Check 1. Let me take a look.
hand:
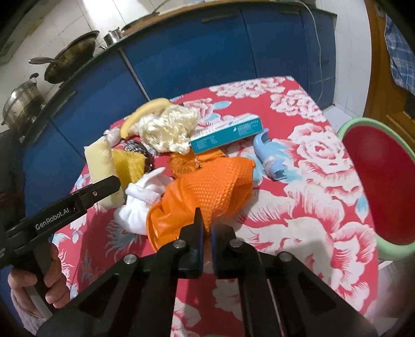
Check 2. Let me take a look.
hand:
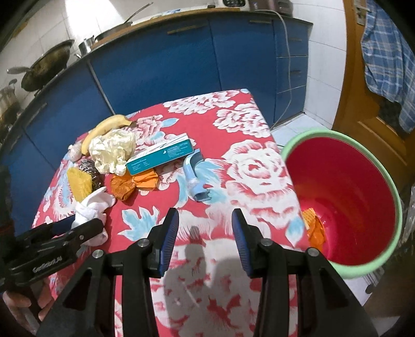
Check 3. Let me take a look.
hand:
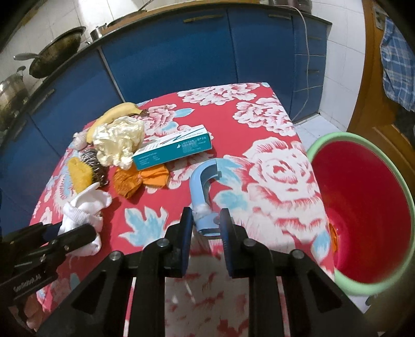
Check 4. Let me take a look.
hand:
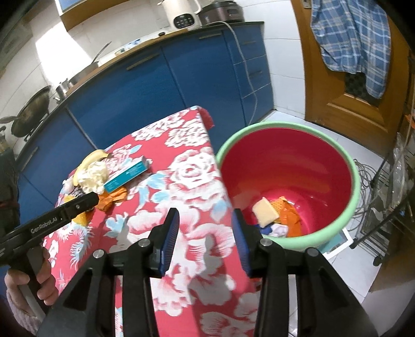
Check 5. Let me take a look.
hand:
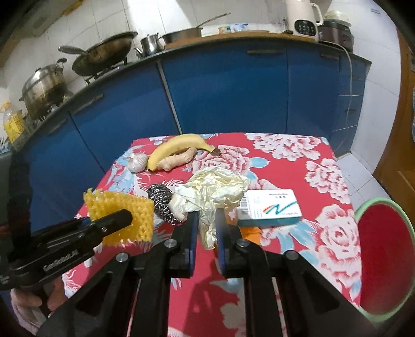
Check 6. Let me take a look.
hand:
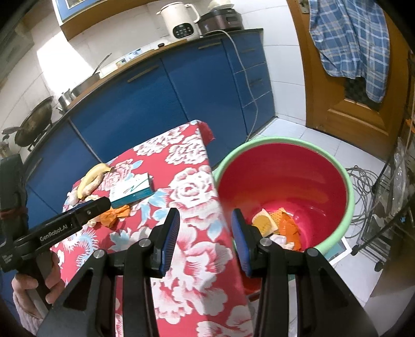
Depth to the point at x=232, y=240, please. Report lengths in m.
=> Approx. 0.186 m
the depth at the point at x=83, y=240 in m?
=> Approx. 0.257 m
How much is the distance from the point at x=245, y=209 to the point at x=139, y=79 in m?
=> Approx. 0.638 m
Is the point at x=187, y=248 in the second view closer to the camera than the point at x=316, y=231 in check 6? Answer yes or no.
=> Yes
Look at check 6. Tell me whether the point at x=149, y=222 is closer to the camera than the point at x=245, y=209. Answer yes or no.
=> Yes
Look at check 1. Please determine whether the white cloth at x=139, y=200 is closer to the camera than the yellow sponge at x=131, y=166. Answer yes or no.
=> Yes
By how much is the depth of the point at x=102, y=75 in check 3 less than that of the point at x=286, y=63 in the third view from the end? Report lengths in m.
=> 0.447 m
